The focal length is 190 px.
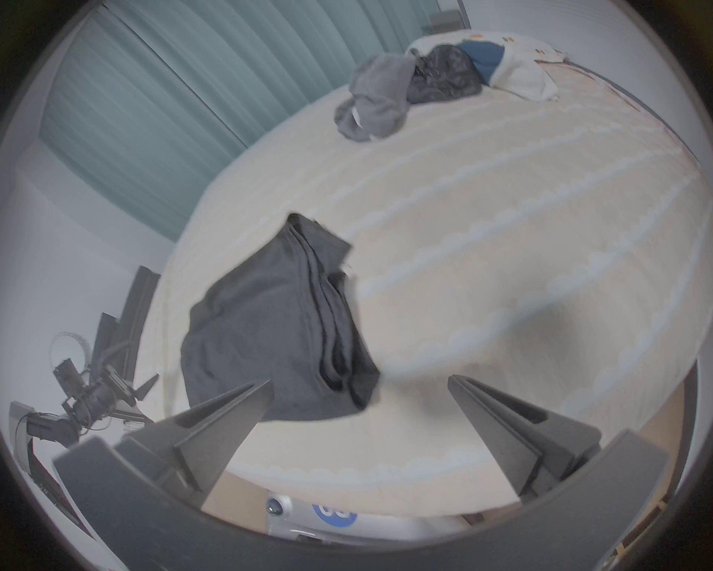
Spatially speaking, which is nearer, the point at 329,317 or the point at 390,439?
the point at 390,439

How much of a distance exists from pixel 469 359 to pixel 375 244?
0.14m

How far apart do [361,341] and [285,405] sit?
0.09 meters

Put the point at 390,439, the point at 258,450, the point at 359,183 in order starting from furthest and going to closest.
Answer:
1. the point at 359,183
2. the point at 258,450
3. the point at 390,439

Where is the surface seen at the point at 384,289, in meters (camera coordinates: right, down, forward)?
(0.026, 0.003, 0.171)

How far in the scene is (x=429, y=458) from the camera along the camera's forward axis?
100 millimetres

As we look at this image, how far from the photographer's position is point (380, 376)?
0.14 m

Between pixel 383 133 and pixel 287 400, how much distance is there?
394 millimetres

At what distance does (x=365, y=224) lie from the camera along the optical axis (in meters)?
0.21

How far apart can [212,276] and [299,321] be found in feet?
1.02

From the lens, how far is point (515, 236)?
134mm

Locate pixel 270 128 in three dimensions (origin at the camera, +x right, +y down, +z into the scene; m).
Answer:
(-0.623, -1.147, 1.086)

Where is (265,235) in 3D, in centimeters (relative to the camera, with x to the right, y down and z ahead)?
(-15.4, -8.7, 30.4)

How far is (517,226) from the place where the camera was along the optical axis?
13.5cm

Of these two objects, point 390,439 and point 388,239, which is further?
point 388,239

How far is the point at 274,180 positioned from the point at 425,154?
0.35 m

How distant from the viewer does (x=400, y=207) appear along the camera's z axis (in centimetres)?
20.0

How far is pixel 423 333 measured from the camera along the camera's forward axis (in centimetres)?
14.0

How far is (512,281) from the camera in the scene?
123 mm

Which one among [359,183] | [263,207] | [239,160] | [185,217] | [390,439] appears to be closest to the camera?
[390,439]

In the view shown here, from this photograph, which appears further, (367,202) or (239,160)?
(239,160)

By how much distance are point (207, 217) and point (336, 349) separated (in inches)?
31.50

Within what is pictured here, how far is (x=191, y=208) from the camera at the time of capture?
148.0cm
